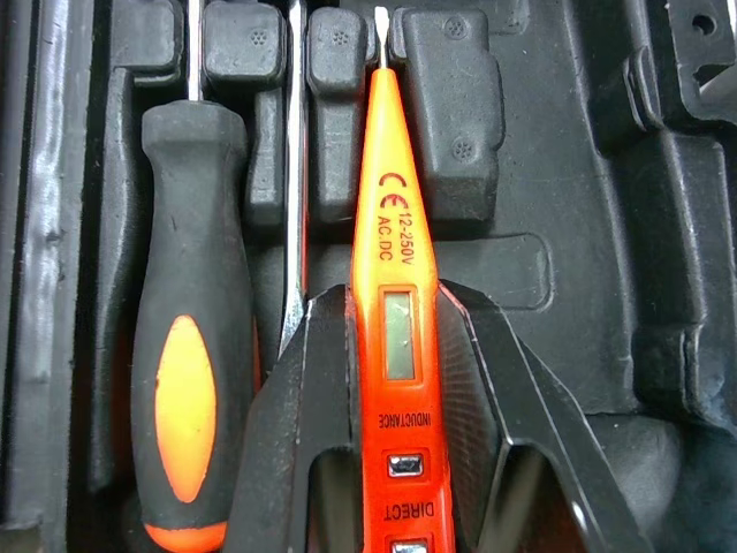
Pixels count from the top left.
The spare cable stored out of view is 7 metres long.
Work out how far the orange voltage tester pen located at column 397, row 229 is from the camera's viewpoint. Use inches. 3.8
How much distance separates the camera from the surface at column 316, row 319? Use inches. 3.2
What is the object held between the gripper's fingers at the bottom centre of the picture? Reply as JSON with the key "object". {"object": "voltage tester pen"}
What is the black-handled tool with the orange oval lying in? It is lying in a black molded plastic tool case.
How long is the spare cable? The spare cable is 7 metres long.
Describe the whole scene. A black molded case holds hand tools, including a screwdriver with a black and orange handle on the left. In the middle, two dark gripper fingers are on either side of an orange voltage tester with a small display window and buttons. The right side of the case looks mostly empty.
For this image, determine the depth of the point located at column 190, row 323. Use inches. 3.4
